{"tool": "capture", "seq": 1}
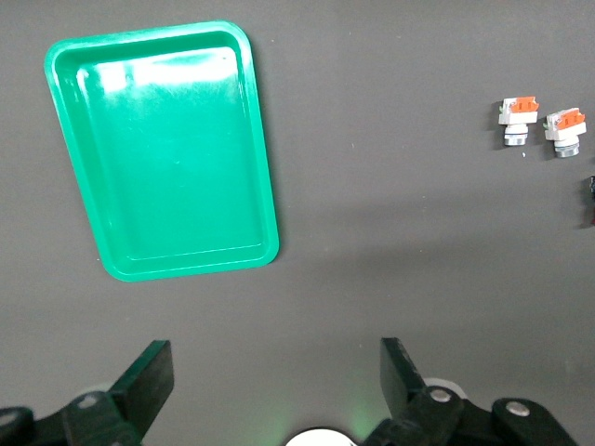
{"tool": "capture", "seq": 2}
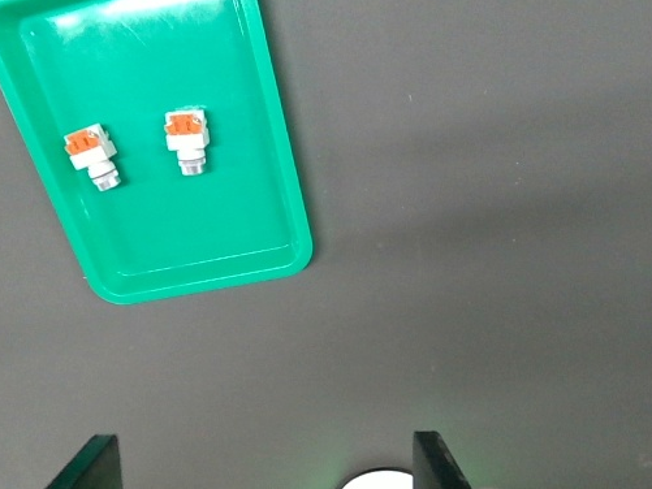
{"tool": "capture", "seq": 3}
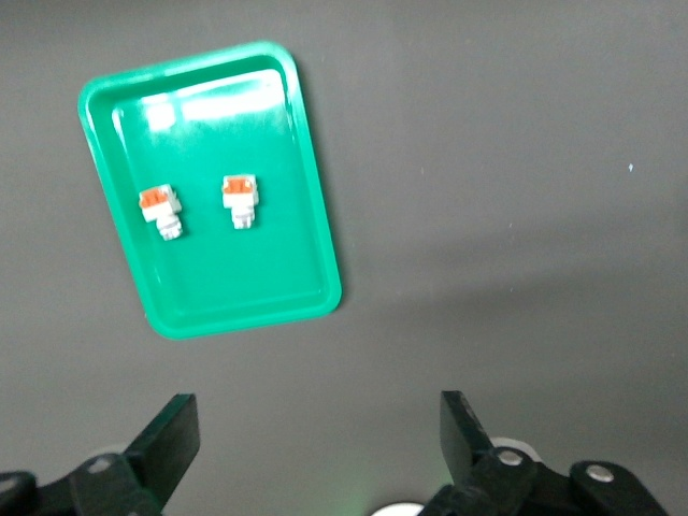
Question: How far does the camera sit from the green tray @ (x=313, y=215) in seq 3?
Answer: 50.8 centimeters

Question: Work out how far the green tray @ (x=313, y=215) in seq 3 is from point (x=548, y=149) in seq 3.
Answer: 29.4 centimeters

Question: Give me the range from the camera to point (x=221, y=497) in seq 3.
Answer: 66.0 centimeters

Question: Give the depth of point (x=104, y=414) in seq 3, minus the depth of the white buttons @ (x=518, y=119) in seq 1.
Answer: 14.9 centimeters

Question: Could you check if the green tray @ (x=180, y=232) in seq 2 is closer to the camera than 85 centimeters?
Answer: yes

